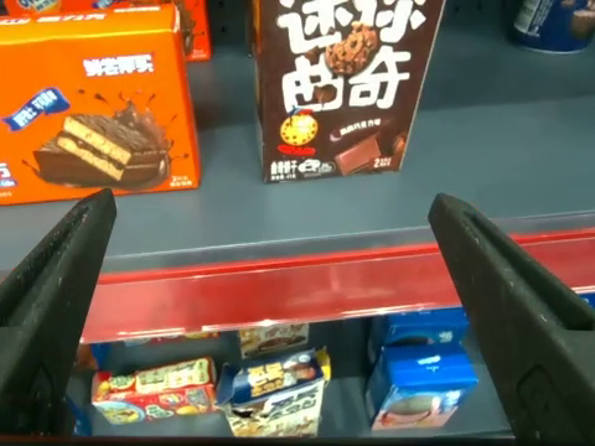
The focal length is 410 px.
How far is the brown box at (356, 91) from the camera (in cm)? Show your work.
True size ≈ 9.3 cm
Edge pixels: (257, 91), (420, 91)
Apparent size = 420 - 257 = 163 px
Distance = focal length × true size / apparent size = 410 × 9.3 / 163 = 23.4 cm
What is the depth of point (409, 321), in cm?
52.0
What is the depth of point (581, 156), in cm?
27.3
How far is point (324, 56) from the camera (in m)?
0.206
